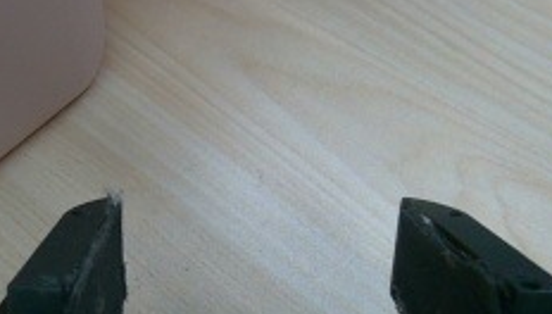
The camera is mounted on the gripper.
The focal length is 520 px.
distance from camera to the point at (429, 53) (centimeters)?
~19.2cm
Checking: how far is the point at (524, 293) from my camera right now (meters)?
~0.068m
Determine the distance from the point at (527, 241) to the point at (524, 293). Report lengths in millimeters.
~102mm
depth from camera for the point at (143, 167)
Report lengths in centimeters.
~14.8cm
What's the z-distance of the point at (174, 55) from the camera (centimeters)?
~17.1cm
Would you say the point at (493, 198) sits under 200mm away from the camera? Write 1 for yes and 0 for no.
1
